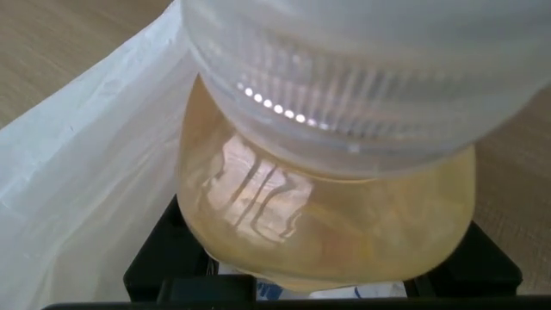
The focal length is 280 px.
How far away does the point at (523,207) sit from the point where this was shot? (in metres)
The point at (523,207) sits about 0.215 metres away.
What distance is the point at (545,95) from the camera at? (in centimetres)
It's 26.6 centimetres away.
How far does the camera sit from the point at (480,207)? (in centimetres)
It's 21.5 centimetres away.
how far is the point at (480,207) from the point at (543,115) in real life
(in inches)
It's about 4.9 inches.
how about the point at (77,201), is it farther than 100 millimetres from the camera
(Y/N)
Y
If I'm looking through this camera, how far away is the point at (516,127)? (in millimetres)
250 millimetres from the camera.
